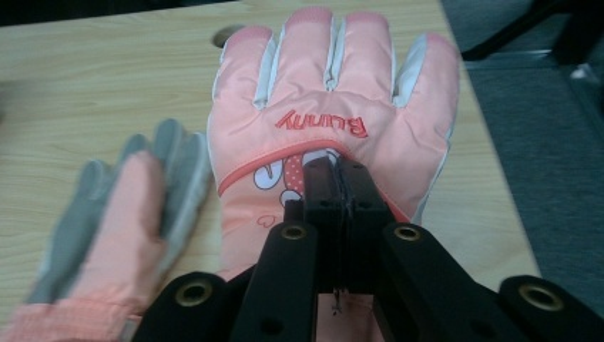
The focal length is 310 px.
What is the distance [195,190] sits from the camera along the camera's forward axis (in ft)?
0.753

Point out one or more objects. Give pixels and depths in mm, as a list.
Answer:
- fabric (386, 161): 121 mm

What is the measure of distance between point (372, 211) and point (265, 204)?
0.052m

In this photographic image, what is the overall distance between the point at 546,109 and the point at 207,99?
1129 millimetres

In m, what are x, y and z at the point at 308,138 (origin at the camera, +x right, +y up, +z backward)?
(0.003, 0.012, -0.120)

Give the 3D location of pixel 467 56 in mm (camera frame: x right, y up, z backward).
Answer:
(621, 427, -1149)

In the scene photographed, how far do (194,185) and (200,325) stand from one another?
191 millimetres

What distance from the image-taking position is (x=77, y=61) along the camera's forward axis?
40.0 centimetres

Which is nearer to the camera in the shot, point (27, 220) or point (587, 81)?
point (27, 220)

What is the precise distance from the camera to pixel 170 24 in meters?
0.420

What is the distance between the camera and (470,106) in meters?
0.267

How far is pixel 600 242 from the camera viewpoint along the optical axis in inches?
29.95

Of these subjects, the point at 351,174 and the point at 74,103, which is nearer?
the point at 351,174

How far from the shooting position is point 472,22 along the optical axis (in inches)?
51.06

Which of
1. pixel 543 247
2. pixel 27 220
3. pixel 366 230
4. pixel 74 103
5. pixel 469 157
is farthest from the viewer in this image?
pixel 543 247

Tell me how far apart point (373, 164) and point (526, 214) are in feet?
2.988

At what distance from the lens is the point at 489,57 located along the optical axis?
1157 millimetres

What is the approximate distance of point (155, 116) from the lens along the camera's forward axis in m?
0.318
